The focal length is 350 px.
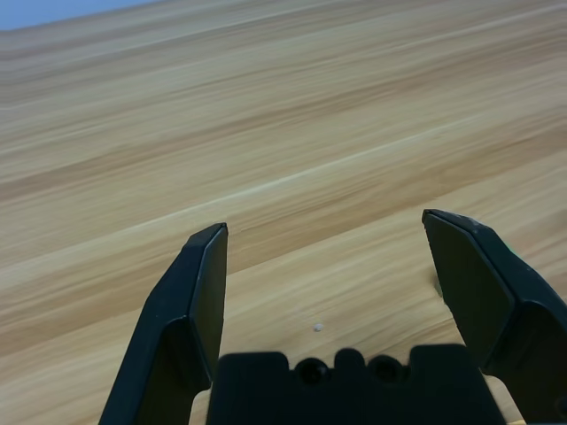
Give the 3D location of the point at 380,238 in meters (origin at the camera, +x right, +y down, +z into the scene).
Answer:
(0.074, 0.019, 0.268)

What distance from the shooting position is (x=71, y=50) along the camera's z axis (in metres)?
0.580

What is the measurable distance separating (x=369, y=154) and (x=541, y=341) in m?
0.284

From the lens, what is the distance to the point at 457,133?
1.172 feet

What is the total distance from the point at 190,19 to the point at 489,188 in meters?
0.583

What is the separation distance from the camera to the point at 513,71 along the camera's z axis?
43.2cm

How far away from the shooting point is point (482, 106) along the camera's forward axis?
0.387 metres

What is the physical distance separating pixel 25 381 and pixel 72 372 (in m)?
0.027

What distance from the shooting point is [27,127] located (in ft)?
1.410

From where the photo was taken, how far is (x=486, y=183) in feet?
0.994

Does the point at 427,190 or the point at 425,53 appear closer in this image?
the point at 427,190

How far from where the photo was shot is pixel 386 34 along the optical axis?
0.525 metres

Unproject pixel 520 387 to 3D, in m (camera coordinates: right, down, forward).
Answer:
(0.054, 0.039, 0.079)

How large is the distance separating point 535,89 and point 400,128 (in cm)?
18.0

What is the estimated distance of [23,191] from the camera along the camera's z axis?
34.4 cm

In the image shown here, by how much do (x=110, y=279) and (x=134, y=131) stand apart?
207 mm

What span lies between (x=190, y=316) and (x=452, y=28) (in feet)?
1.972

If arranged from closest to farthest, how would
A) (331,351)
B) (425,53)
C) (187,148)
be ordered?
(331,351) < (187,148) < (425,53)

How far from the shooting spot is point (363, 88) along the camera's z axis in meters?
0.432

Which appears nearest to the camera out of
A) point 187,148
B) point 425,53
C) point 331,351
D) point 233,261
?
point 331,351

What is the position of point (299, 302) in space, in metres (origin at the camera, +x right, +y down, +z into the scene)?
(0.010, 0.059, 0.234)

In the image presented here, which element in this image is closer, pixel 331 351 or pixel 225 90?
pixel 331 351

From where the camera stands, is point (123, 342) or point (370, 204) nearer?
point (123, 342)
